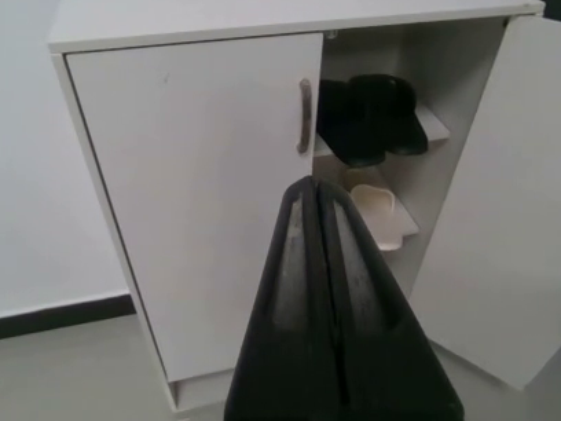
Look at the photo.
the point at (382, 116) camera distance - 71.7 cm
the point at (330, 63) depth - 83.3 cm
more remote of the point at (187, 209) and the point at (128, 91) - the point at (187, 209)
the point at (195, 160) distance to camera - 53.1 cm
